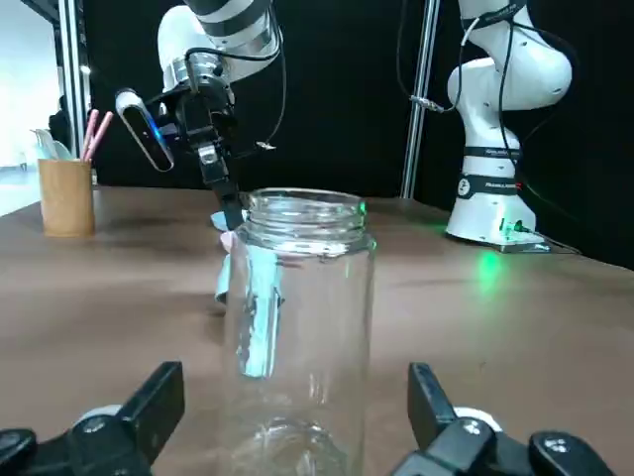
The actual distance between the spot at (369, 207) and the spot at (189, 192) is close to 589 millimeters.
From the lens, the jar at (303, 328) is about 147 millimeters away.
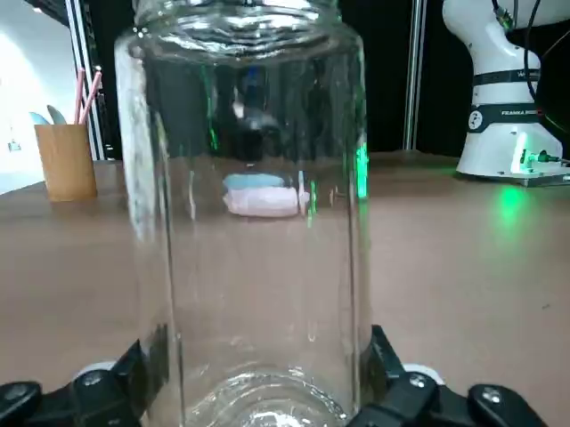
The actual distance between the spot at (272, 182) and the spot at (518, 112) is close to 724 millimeters.
From the lens, the spot at (91, 30) is about 1053 millimeters away.
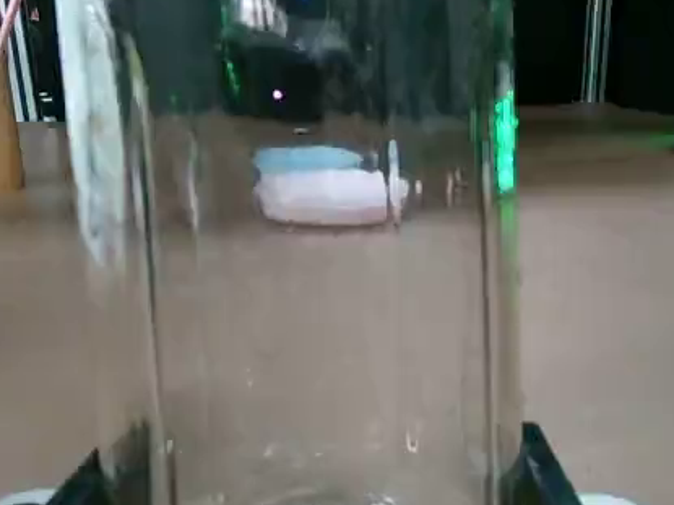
The actual distance between the spot at (551, 223) and the spot at (392, 158) is close to 387 millimeters.
From the lens, the spot at (265, 479) is about 118 millimeters away.
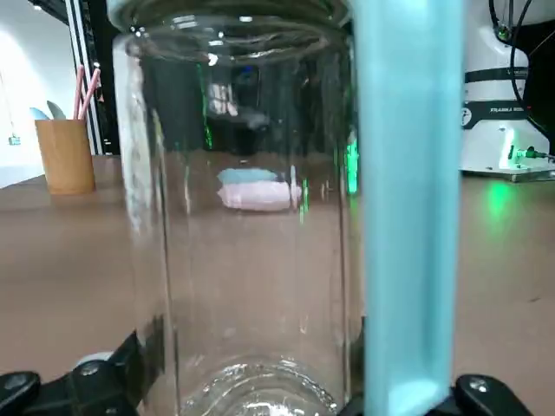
The actual distance between the spot at (210, 62) and the jar at (251, 217) is close to 46 millimeters.
From the lens, the jar at (251, 217) is about 103 millimeters away.
